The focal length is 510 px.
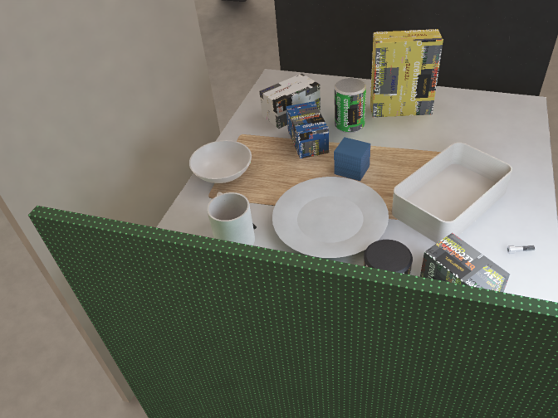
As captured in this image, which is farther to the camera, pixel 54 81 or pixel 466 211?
pixel 54 81

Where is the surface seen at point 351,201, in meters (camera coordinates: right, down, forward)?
(0.149, -0.016, 1.038)

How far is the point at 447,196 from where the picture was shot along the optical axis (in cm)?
102.6

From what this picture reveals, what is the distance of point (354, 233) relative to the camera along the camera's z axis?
0.972 metres

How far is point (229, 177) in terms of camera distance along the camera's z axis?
107.2 centimetres

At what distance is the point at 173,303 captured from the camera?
2.531 feet

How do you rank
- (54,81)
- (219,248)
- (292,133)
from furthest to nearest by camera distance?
(292,133)
(54,81)
(219,248)

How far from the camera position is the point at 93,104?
109.6 centimetres

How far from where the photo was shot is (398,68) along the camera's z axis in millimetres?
1166

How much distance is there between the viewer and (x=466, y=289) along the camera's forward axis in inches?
22.37

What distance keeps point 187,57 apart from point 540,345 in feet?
3.875

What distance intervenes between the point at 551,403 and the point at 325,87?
970mm

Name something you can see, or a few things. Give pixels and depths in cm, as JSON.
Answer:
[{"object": "can", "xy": [349, 104], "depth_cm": 116.4}, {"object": "bowl", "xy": [220, 161], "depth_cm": 116.9}, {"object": "box", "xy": [287, 97], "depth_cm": 121.9}, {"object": "plate", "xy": [330, 217], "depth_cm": 100.9}]

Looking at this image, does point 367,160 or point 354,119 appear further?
point 354,119

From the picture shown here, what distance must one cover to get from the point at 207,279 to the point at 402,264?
1.167 ft

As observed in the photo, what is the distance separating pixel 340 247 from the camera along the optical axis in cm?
94.0

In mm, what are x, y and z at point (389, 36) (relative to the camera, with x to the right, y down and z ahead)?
(250, -394, 1145)

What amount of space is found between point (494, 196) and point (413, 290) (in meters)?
0.501
